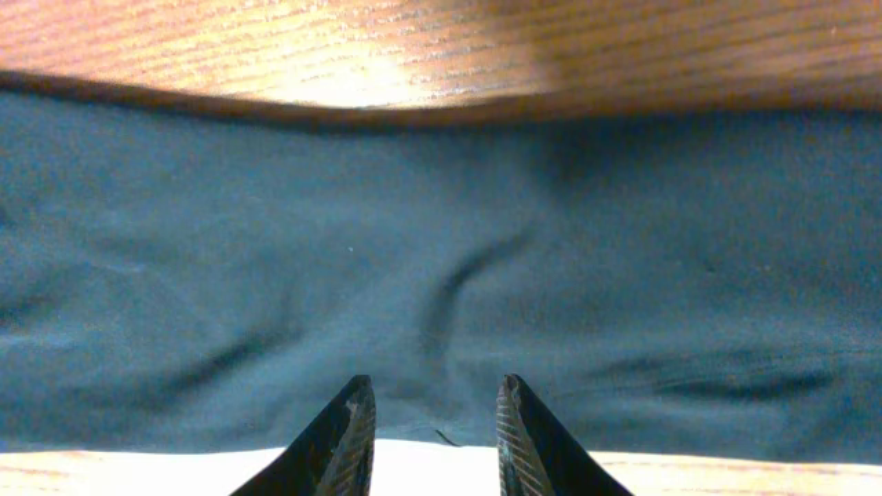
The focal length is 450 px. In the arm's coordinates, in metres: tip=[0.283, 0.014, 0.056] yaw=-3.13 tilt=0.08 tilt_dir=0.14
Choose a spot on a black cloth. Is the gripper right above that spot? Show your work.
Black cloth: pixel (626, 259)
Spot straight below the gripper: (454, 260)
Error right in the image ≈ 0.058 m
Error up in the image ≈ 0.004 m
Image right, in the arm's axes = (cos(yaw), sin(yaw)) = (cos(-3.13), sin(-3.13)) = (-1.000, -0.012)
Image up, in the arm's axes = (-sin(yaw), cos(yaw)) = (0.012, -1.000)
Move = error right × image right + error up × image up = 0.058 × (-1.000, -0.012) + 0.004 × (0.012, -1.000) = (-0.058, -0.005) m
Goal = tip + move = (0.283, 0.014) + (-0.058, -0.005) = (0.225, 0.009) m
Distance to move = √((-0.058)² + (-0.005)²) = 0.058 m
Lined up (within 0.02 m)? 0.058 ≥ 0.02, so no
